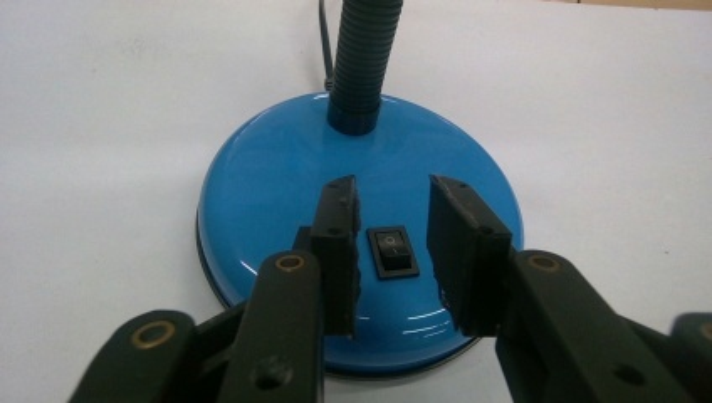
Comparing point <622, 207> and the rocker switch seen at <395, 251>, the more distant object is point <622, 207>.
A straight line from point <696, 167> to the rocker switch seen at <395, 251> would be 23.3cm long.
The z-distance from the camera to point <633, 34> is 35.1cm.
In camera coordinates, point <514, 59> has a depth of 28.8cm.
